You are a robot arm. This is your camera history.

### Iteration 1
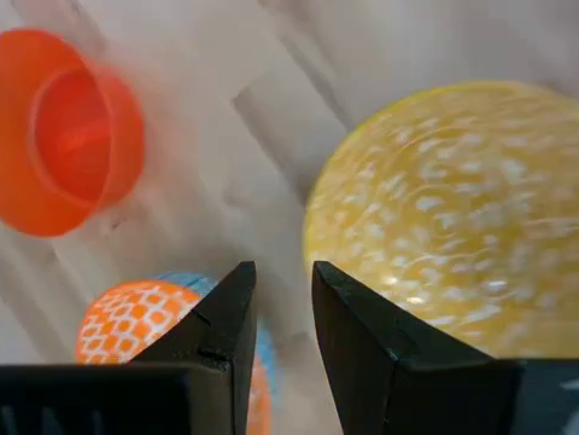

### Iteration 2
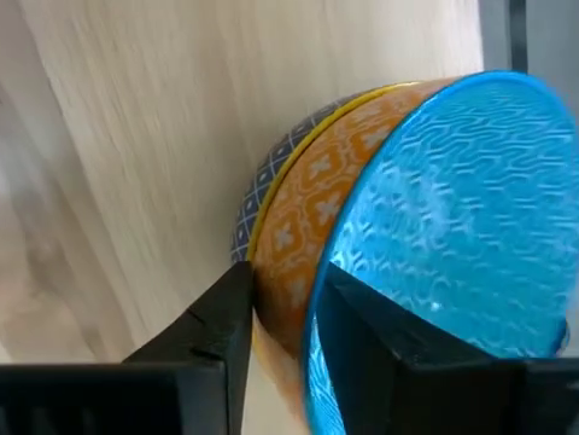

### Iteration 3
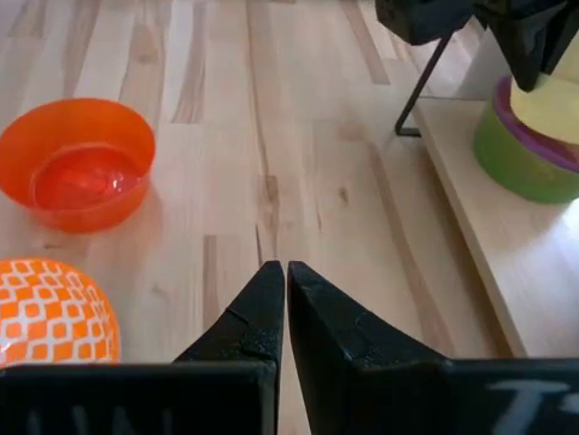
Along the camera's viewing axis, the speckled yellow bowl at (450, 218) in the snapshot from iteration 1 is 196 mm out.
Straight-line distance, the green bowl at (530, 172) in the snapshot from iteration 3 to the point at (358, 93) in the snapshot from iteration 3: 209 mm.
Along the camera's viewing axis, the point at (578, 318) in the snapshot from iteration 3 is 279 mm out.
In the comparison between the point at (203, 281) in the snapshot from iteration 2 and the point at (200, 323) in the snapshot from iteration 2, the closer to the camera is the point at (200, 323) in the snapshot from iteration 2.
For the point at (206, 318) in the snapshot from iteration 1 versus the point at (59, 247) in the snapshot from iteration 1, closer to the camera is the point at (206, 318) in the snapshot from iteration 1.
